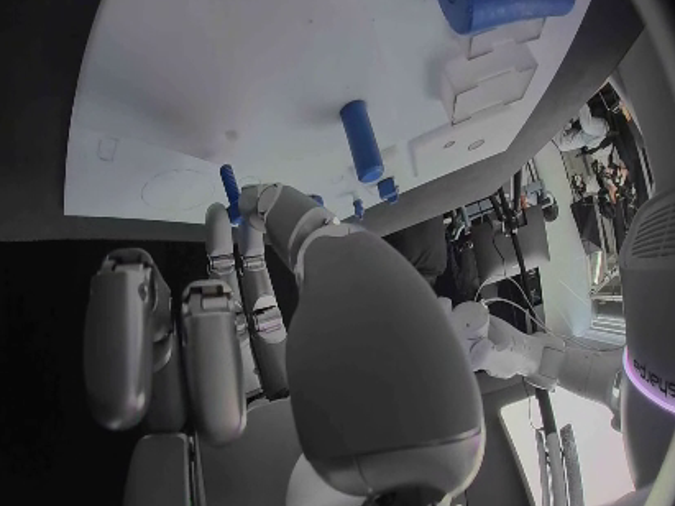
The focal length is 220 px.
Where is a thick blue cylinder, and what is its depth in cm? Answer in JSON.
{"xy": [367, 160], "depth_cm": 10.9}
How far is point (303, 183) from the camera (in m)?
0.205
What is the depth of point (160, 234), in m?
0.220
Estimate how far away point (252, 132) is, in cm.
11.2
